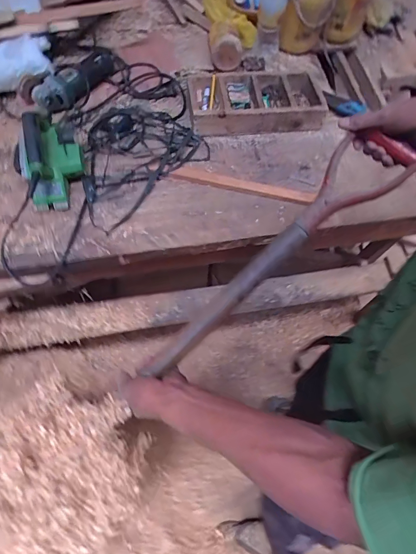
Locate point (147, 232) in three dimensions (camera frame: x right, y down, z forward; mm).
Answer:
(-141, -104, 831)

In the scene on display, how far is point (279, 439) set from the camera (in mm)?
377

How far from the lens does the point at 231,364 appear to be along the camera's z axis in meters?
1.429

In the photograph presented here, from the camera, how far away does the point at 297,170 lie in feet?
3.075

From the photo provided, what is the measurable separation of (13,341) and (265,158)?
0.876 m

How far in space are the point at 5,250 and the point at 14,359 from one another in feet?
1.601

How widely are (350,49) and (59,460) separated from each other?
145.2 centimetres

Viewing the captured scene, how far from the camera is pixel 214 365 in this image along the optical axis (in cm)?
143.4

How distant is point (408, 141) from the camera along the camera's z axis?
0.549 metres

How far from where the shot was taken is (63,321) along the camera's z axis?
1050mm

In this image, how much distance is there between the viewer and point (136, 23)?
1.121m

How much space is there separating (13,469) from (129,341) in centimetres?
96.6

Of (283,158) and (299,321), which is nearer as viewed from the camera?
(283,158)

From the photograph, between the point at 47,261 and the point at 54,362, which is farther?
the point at 54,362

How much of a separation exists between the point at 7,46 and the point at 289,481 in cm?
115.3

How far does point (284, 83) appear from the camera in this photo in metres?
1.030

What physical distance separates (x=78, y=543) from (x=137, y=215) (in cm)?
63.3

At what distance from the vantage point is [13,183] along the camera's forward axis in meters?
0.879

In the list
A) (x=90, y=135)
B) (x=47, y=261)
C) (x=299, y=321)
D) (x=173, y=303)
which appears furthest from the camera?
(x=299, y=321)

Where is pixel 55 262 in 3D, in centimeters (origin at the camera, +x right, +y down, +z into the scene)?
(-34.8, -3.3, 80.2)

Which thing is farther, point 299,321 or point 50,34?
point 299,321

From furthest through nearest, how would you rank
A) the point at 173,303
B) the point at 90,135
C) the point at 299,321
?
the point at 299,321 > the point at 173,303 > the point at 90,135

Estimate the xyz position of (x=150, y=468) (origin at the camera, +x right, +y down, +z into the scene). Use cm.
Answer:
(-19.4, 64.4, 118.8)
